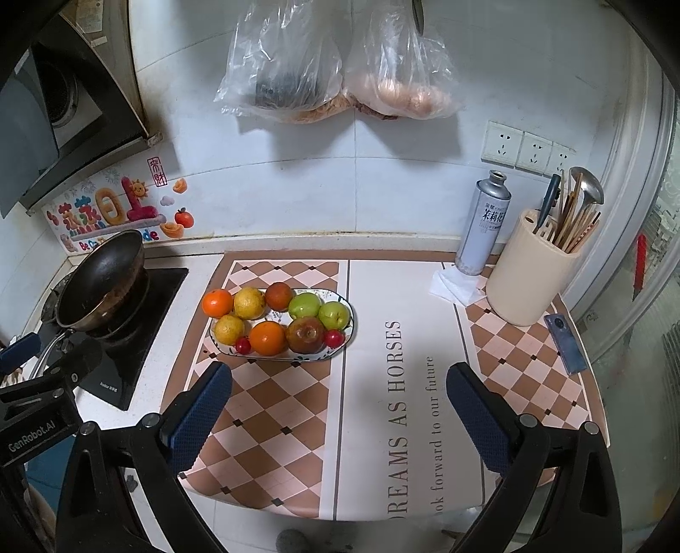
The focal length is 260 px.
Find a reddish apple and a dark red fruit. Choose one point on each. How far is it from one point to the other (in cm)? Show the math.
Reddish apple: pixel (304, 334), depth ≈ 39.8 cm
Dark red fruit: pixel (279, 295), depth ≈ 46.1 cm
Offset across the image ≈ 7.9 cm
Depth offset = 46.1 − 39.8 = 6.3 cm
Distance = √(offset across the image² + depth offset²) = √(7.9² + 6.3²) = 10.1 cm
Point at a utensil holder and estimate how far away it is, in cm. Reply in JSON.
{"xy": [531, 272], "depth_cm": 37.1}
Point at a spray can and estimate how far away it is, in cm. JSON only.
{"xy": [482, 223], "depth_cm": 46.0}
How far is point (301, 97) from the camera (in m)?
0.302
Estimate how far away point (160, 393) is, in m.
0.384
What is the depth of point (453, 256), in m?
0.603
